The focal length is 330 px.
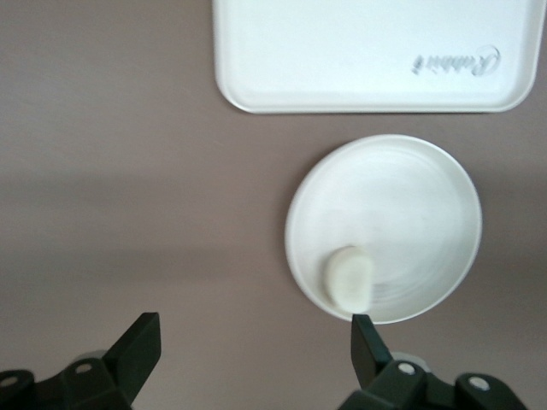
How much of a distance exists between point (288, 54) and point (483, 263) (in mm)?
309

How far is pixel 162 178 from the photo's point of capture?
1.087ft

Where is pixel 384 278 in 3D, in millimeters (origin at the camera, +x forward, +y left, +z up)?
(363, -118, -76)

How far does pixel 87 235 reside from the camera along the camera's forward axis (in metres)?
0.340

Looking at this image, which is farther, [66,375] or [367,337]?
[367,337]

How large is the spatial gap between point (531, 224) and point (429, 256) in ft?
0.395

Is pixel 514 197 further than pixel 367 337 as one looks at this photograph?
Yes

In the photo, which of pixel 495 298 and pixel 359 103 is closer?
pixel 359 103

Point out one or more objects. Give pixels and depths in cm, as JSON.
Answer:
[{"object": "plate", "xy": [410, 206], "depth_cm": 34.5}, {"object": "bun", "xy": [348, 277], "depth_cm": 32.1}]

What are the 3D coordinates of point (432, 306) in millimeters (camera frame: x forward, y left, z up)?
(355, -168, -105)

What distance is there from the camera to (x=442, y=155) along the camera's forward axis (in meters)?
0.321

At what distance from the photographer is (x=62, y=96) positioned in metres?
0.310

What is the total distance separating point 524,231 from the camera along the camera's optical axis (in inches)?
14.33

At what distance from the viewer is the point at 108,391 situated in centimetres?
8.8

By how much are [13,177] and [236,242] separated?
0.751 ft

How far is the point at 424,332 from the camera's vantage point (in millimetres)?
385

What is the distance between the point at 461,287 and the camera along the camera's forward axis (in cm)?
37.4

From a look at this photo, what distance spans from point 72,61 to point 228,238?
223mm
